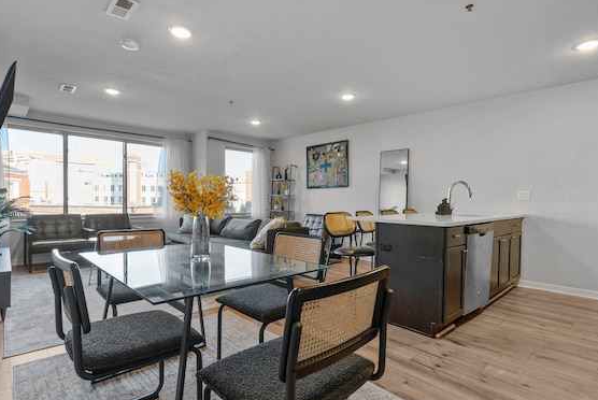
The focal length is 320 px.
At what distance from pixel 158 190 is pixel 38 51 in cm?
356

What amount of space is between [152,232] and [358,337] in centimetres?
208

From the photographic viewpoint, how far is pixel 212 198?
1.93m

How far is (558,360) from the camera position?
208 cm

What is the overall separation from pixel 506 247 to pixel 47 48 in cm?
485

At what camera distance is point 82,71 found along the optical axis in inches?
137

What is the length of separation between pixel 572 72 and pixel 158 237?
430cm

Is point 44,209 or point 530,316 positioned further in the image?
point 44,209

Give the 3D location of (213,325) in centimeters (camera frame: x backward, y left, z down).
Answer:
(-264, 70, 103)

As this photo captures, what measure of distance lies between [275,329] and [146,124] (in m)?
4.76

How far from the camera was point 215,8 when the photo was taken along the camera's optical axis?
2.32 metres

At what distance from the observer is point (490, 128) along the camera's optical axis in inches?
164

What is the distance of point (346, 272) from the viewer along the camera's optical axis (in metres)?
4.47

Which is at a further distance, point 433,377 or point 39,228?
point 39,228

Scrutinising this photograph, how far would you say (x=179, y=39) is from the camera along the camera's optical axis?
275cm

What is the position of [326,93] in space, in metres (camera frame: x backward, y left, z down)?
(-4.09, -0.35, -1.34)

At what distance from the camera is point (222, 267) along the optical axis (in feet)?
5.60

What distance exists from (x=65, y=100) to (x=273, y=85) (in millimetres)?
2966

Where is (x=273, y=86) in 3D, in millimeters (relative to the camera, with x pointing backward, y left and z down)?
(-3905, 299, -1347)

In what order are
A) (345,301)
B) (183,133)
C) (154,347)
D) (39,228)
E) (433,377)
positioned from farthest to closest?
(183,133) → (39,228) → (433,377) → (154,347) → (345,301)

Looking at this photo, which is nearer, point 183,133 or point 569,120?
point 569,120

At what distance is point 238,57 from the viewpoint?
10.2 ft

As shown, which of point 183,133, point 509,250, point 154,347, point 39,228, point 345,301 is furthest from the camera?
point 183,133
